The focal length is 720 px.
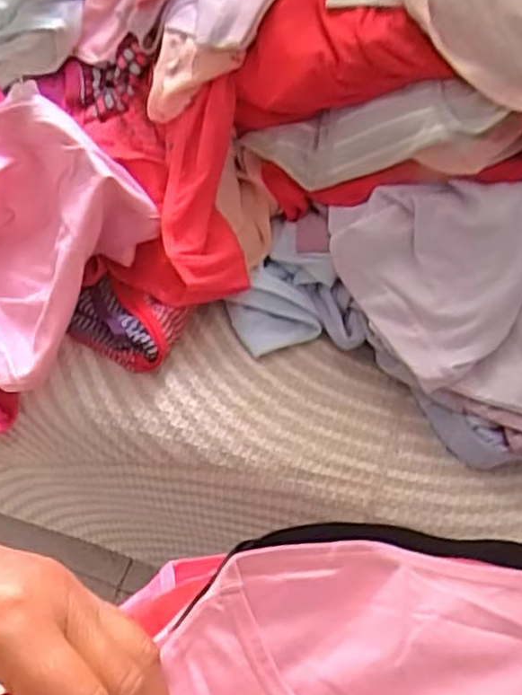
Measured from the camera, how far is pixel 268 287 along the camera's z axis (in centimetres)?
60.4

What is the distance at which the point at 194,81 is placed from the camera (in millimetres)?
577

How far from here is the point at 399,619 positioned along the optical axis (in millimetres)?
296

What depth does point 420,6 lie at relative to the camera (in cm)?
52.9

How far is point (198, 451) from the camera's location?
0.542 m

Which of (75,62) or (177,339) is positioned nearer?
(177,339)

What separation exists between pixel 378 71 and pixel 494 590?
38.4cm

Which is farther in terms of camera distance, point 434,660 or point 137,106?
point 137,106

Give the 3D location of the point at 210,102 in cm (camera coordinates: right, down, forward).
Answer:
(-4.0, -19.0, 58.1)

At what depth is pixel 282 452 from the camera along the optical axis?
537 millimetres

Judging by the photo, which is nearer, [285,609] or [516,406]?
[285,609]

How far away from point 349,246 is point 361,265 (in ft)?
0.055

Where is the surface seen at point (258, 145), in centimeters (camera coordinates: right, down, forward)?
(-0.3, -16.6, 61.7)

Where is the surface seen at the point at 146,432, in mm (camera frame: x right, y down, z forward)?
(-89, 66, 552)

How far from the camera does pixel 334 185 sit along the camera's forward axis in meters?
0.583

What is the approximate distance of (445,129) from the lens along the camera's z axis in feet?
1.726

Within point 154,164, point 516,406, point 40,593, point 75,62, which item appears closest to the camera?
point 40,593

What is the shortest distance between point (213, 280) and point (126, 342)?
0.084 metres

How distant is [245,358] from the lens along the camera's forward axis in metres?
0.586

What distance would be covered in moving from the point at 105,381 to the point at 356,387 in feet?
0.652

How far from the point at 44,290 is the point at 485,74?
0.361 m

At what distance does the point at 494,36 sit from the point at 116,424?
1.258 feet

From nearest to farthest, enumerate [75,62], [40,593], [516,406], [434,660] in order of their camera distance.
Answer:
[40,593], [434,660], [516,406], [75,62]
